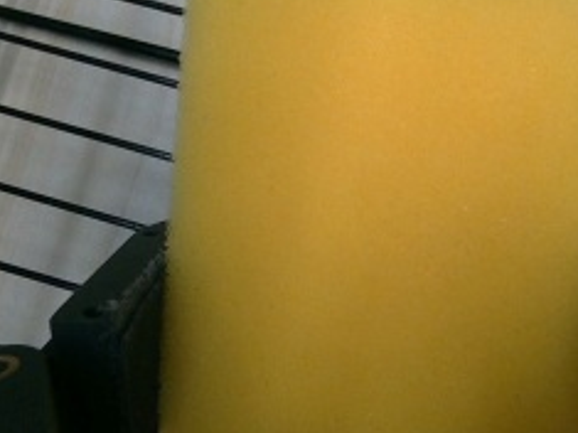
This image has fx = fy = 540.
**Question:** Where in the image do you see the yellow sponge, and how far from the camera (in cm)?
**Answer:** x=397, y=227, 7 cm

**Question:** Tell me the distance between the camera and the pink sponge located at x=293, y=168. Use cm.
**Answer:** I can't find the pink sponge in this picture.

